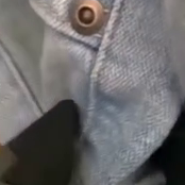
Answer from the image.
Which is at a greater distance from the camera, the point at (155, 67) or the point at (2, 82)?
point at (2, 82)
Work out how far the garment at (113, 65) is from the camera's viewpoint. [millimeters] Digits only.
85
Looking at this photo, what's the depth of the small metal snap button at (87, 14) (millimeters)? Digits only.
87
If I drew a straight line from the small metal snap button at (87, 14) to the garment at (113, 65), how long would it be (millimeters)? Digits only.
15
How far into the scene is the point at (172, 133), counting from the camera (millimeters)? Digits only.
89
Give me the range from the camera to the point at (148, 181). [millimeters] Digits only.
95
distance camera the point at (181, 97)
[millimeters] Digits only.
87
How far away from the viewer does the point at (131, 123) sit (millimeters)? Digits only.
87
